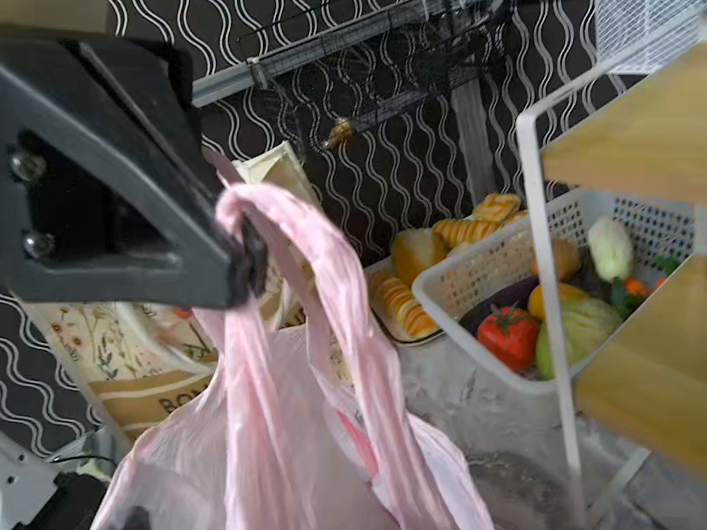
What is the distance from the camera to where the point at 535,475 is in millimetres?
456

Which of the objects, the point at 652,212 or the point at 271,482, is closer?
the point at 271,482

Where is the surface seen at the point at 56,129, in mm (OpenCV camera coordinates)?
(-68, -29, 110)

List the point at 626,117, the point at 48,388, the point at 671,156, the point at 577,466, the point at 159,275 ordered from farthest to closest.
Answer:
the point at 48,388, the point at 577,466, the point at 626,117, the point at 671,156, the point at 159,275

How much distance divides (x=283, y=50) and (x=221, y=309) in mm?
636

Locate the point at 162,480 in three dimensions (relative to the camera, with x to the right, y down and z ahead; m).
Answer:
(-0.093, 0.099, 0.229)

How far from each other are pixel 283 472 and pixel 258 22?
2.217 feet

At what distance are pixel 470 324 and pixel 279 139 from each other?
15.75 inches

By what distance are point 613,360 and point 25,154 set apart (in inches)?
14.44

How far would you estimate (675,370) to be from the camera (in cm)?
31.0

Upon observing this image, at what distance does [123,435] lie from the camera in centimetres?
57.0

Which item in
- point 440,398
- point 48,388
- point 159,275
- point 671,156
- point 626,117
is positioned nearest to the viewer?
point 159,275

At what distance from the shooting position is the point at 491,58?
30.50 inches

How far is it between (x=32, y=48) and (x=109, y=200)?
0.04 meters

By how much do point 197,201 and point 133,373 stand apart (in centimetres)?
47.1

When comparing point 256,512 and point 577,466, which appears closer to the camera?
point 256,512

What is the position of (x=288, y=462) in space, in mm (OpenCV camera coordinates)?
(-18, 50, 125)

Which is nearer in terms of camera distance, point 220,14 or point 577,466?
point 577,466

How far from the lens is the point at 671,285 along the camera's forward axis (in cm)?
37.7

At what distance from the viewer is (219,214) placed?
104mm

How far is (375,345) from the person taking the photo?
103 mm

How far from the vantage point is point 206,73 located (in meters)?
0.66

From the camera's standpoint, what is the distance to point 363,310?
3.88 inches
